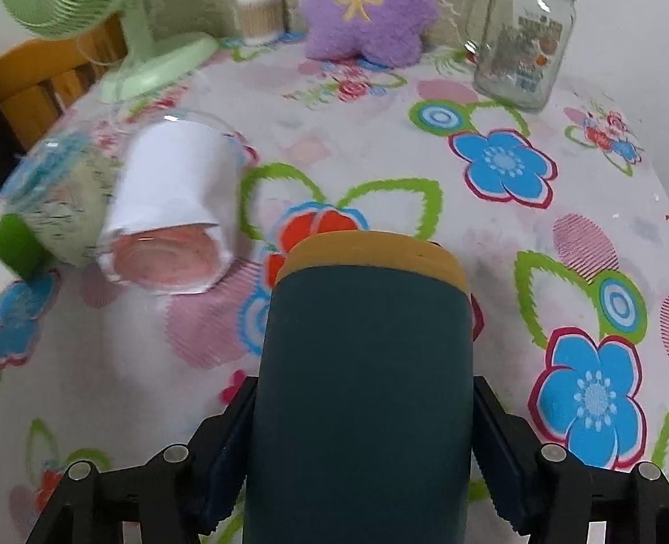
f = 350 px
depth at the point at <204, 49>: 0.365 metres
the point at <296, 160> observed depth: 0.236 metres
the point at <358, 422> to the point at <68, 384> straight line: 0.182 metres
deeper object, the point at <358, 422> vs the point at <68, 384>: The point at <68, 384>
